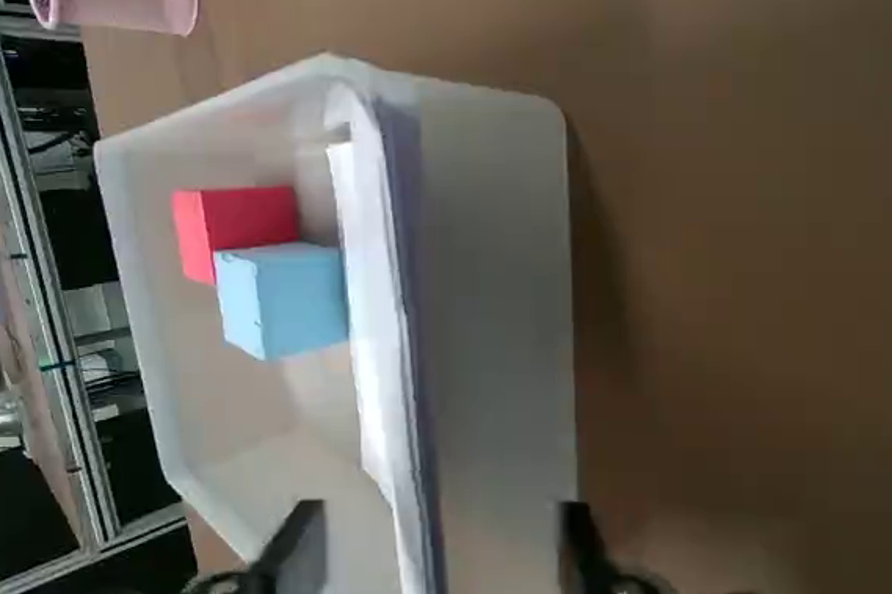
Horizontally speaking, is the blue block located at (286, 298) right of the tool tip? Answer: no
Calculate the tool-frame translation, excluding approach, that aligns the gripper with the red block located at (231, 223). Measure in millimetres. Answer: left by 153, then up by 88
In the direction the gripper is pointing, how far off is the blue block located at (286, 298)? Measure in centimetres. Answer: 20.7
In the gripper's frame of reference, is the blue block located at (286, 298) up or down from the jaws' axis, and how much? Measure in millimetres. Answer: up by 42
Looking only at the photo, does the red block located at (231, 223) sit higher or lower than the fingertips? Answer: higher
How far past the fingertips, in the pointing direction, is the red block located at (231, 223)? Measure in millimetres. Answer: 244
